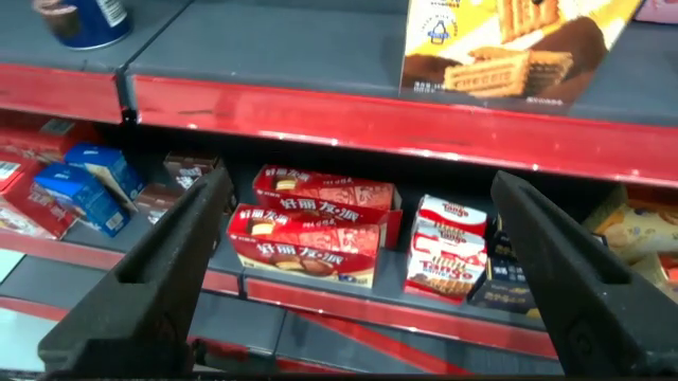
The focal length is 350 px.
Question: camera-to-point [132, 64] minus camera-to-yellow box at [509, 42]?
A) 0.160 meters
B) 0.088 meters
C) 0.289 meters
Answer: B) 0.088 meters

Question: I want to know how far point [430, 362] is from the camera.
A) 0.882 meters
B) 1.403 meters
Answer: A) 0.882 meters

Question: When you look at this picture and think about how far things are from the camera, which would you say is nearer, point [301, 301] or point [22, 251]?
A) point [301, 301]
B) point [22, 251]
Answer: A) point [301, 301]

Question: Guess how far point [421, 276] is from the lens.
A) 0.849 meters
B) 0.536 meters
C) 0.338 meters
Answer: B) 0.536 meters

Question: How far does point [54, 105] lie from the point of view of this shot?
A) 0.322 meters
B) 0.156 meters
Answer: A) 0.322 meters

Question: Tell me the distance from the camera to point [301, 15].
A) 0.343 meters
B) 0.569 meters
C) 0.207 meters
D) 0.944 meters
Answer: A) 0.343 meters

